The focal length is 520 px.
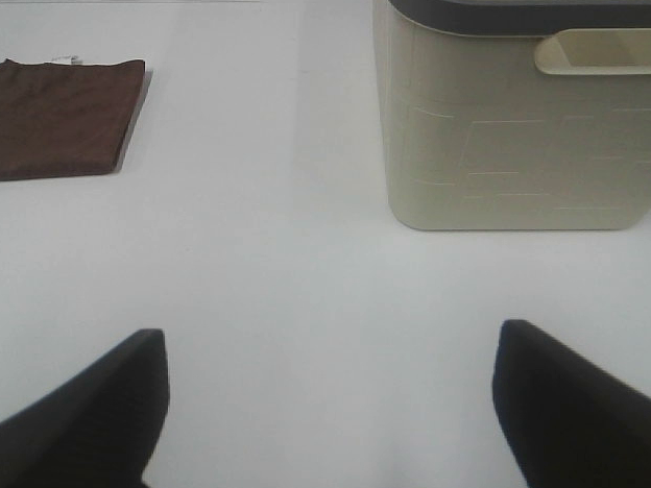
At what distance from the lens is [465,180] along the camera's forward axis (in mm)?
382

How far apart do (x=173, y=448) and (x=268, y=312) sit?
111mm

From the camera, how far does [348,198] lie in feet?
1.526

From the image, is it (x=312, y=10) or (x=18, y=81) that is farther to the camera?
(x=312, y=10)

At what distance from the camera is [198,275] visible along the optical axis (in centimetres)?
41.5

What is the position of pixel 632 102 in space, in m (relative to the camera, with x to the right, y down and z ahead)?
(0.185, -0.085, 0.314)

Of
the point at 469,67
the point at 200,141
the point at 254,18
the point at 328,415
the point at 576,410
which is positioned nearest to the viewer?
the point at 576,410

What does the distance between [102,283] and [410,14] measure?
299mm

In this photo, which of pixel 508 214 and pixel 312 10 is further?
pixel 312 10

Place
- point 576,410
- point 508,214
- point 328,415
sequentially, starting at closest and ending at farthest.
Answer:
point 576,410
point 328,415
point 508,214

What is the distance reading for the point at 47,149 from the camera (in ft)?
1.574

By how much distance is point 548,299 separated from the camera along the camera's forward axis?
39.9 cm

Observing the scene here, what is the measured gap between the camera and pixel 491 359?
0.369 meters

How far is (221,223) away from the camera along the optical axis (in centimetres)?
44.8

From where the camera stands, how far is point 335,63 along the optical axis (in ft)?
1.939

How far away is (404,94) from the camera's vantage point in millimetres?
335

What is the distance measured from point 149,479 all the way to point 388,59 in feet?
1.004

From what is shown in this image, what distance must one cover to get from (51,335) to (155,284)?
7.9 cm

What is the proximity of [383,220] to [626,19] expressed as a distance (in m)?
0.232

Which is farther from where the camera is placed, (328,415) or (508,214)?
(508,214)

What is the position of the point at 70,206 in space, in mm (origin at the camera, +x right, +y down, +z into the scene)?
(-223, -33, 460)

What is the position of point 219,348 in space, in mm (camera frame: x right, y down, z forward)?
(-76, 75, 377)

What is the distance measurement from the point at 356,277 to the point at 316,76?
27.1 cm
